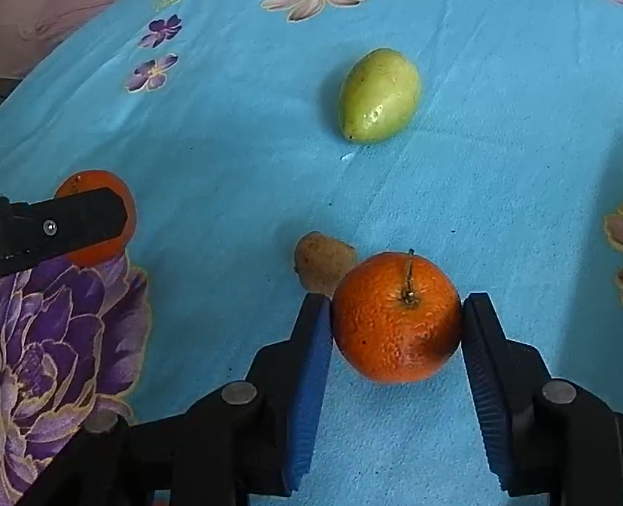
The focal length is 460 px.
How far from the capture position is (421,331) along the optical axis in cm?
10.8

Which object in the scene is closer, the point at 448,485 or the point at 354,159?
the point at 448,485

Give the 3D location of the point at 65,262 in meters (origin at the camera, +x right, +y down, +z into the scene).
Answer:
(-0.128, 0.009, 0.215)

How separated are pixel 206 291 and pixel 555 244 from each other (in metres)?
0.14

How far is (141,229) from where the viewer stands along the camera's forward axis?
21.5 cm

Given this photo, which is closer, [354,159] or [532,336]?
[532,336]

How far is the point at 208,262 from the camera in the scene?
0.635 ft

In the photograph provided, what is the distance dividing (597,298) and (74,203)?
176 mm

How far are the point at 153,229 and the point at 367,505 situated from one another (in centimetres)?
15.3

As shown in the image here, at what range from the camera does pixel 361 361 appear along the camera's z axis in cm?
11.2

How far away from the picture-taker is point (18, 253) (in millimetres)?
107

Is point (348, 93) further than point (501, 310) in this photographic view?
Yes

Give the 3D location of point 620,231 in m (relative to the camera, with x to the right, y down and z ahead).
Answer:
(0.116, -0.005, 0.147)

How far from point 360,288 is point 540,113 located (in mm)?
143

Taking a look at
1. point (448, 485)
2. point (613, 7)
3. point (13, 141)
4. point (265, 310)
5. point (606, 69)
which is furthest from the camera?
point (13, 141)

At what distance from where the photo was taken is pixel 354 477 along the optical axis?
0.13 metres

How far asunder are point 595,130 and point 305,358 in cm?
17.2

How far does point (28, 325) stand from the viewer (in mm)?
198

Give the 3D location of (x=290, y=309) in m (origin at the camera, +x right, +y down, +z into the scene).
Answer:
(-0.008, 0.021, 0.171)

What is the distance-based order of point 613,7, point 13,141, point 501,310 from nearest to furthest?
point 501,310 → point 613,7 → point 13,141

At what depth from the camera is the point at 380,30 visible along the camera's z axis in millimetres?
259

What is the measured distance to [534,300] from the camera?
145mm

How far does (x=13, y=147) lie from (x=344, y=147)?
264 mm
